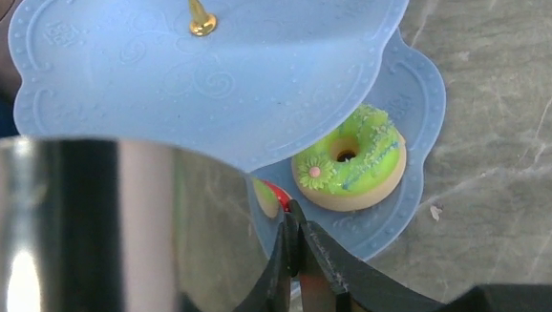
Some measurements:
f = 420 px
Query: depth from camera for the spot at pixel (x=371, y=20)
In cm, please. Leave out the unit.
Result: 19.3
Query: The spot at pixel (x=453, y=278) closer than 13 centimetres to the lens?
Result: no
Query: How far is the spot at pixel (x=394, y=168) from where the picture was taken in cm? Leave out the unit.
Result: 23.9
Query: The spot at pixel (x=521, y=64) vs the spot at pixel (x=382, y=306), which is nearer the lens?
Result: spot at pixel (x=382, y=306)
